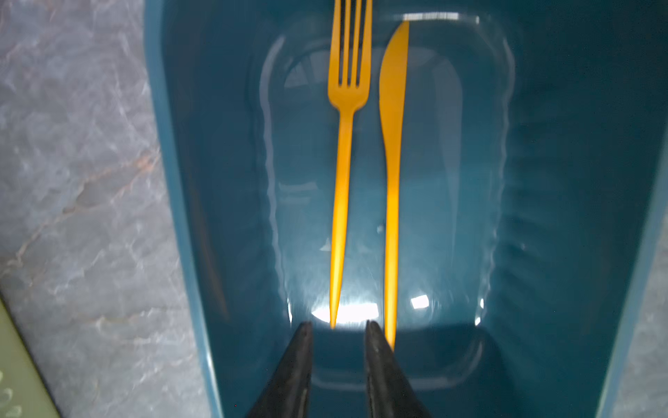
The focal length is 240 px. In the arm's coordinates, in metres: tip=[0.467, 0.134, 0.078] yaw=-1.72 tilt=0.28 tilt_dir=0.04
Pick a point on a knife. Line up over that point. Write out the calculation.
Knife: at (392, 145)
Where the gripper would land: (339, 268)
Gap right in the picture ≈ 0.031 m
Gap up in the picture ≈ 0.071 m
Picture right, in the arm's axes = (cos(yaw), sin(yaw)) = (cos(-1.72), sin(-1.72)) = (-0.149, -0.989)
Picture up, in the arm's axes = (-sin(yaw), cos(yaw)) = (0.989, -0.149)
Move = gap right × picture right + gap up × picture up = 0.031 × (-0.149, -0.989) + 0.071 × (0.989, -0.149) = (0.066, -0.041) m
Target = tip + move = (0.467, 0.134) + (0.066, -0.041) = (0.533, 0.093) m
Length of the move = √(0.066² + (-0.041)²) = 0.078 m
Already lined up (within 0.02 m)? 0.078 ≥ 0.02, so no
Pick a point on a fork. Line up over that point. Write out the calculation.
Fork: at (343, 163)
Where the gripper would land: (339, 268)
Gap right in the picture ≈ 0.003 m
Gap up in the picture ≈ 0.061 m
Picture right, in the arm's axes = (cos(yaw), sin(yaw)) = (cos(-1.72), sin(-1.72)) = (-0.149, -0.989)
Picture up, in the arm's axes = (-sin(yaw), cos(yaw)) = (0.989, -0.149)
Move = gap right × picture right + gap up × picture up = 0.003 × (-0.149, -0.989) + 0.061 × (0.989, -0.149) = (0.060, -0.012) m
Target = tip + move = (0.467, 0.134) + (0.060, -0.012) = (0.527, 0.122) m
Length of the move = √(0.060² + (-0.012)²) = 0.061 m
Already lined up (within 0.02 m)? 0.061 ≥ 0.02, so no
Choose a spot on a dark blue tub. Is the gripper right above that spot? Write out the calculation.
Dark blue tub: at (188, 181)
Where the gripper would land: (339, 268)
Gap right in the picture ≈ -0.052 m
Gap up in the picture ≈ 0.058 m
Picture right, in the arm's axes = (cos(yaw), sin(yaw)) = (cos(-1.72), sin(-1.72)) = (-0.149, -0.989)
Picture up, in the arm's axes = (-sin(yaw), cos(yaw)) = (0.989, -0.149)
Move = gap right × picture right + gap up × picture up = -0.052 × (-0.149, -0.989) + 0.058 × (0.989, -0.149) = (0.065, 0.043) m
Target = tip + move = (0.467, 0.134) + (0.065, 0.043) = (0.532, 0.177) m
Length of the move = √(0.065² + 0.043²) = 0.078 m
Lined up (within 0.02 m)? 0.078 ≥ 0.02, so no
